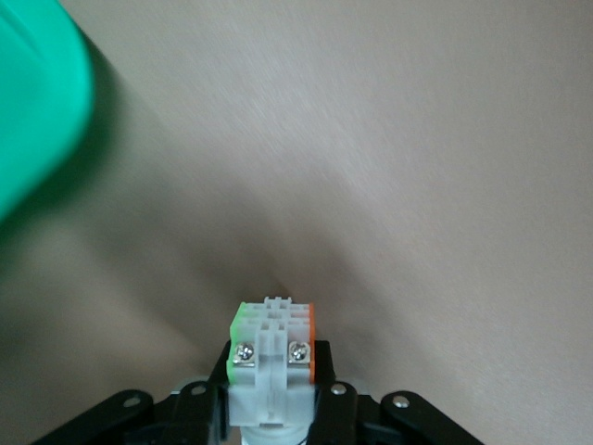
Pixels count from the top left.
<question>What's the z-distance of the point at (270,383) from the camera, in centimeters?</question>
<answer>Its depth is about 11.6 centimeters.</answer>
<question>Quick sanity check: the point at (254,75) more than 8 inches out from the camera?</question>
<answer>nope</answer>
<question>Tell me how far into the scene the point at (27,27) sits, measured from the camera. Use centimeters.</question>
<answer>Its depth is about 13.4 centimeters.</answer>
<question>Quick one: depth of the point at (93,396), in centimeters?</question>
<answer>Roughly 17.5 centimeters from the viewpoint.</answer>
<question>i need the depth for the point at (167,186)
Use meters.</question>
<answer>0.160 meters.</answer>
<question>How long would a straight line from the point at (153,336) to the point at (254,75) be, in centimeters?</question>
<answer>Around 12.9 centimeters.</answer>
